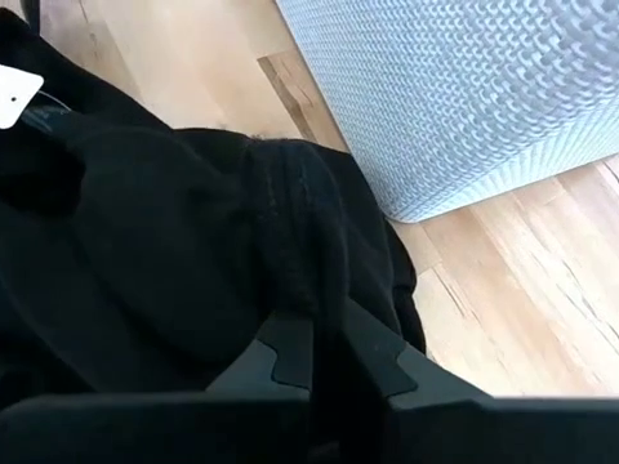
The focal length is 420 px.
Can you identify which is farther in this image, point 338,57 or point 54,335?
point 338,57

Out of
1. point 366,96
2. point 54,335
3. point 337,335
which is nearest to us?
point 337,335

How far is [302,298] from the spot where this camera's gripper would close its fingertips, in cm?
2.0

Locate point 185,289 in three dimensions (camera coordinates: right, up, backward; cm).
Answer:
(-4.8, -2.2, -15.7)

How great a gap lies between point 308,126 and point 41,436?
288 mm

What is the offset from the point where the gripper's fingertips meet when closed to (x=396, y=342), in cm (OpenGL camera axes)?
(1.3, -0.1, 3.4)

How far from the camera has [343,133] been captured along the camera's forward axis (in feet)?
0.997

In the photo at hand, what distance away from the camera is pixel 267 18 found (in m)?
0.333

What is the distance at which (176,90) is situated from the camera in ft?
0.951

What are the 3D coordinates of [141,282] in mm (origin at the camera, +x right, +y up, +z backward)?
(-67, -20, -161)

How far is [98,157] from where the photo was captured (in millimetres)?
174

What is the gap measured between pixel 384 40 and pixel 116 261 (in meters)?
0.178

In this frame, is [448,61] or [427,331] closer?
[448,61]

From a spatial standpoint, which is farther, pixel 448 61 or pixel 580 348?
pixel 580 348

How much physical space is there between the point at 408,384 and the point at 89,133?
0.181 metres

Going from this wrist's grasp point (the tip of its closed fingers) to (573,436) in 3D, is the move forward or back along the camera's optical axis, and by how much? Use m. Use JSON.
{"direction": "back", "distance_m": 0.072}

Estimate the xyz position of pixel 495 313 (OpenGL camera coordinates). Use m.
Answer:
(0.123, -0.054, -0.286)

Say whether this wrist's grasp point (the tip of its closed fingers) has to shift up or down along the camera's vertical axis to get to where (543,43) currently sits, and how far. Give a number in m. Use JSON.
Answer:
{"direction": "up", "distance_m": 0.085}

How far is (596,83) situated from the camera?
0.153 m

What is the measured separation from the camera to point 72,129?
0.188 metres

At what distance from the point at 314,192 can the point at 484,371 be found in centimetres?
22.4

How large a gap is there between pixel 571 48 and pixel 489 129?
4.6 cm

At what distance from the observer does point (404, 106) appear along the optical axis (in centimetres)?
23.1

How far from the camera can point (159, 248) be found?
16.0 centimetres

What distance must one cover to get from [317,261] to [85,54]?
0.281 meters

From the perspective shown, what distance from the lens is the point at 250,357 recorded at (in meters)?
0.067

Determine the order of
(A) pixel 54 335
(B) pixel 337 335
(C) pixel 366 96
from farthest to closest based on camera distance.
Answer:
(C) pixel 366 96, (A) pixel 54 335, (B) pixel 337 335
